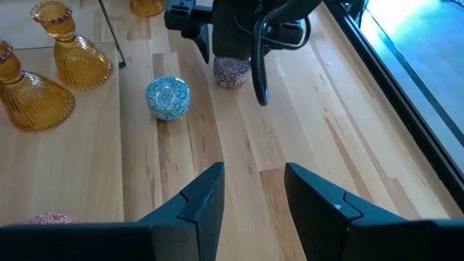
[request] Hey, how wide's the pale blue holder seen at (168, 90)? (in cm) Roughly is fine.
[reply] The width across the pale blue holder seen at (168, 90) works out to 6cm.
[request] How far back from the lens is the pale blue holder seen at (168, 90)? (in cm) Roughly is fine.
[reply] The camera is separated from the pale blue holder seen at (168, 90) by 33cm.
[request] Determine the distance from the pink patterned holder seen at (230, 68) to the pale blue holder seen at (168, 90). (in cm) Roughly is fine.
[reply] Going straight from the pink patterned holder seen at (230, 68) to the pale blue holder seen at (168, 90) covers 10cm.
